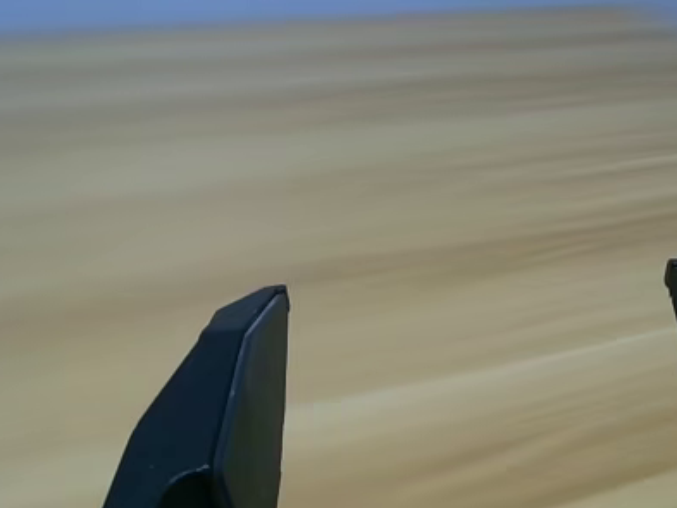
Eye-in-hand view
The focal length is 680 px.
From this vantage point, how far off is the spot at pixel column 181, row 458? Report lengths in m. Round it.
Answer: 0.08 m or so.
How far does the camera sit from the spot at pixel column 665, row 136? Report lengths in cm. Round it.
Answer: Roughly 64 cm.
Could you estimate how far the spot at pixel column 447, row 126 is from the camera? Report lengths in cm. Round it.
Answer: That's 64 cm.
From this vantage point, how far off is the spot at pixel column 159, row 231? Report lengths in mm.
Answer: 489 mm or so.
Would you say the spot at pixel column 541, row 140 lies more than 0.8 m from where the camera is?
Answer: no
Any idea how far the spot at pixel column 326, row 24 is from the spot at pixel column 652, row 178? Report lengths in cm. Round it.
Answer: About 47 cm.
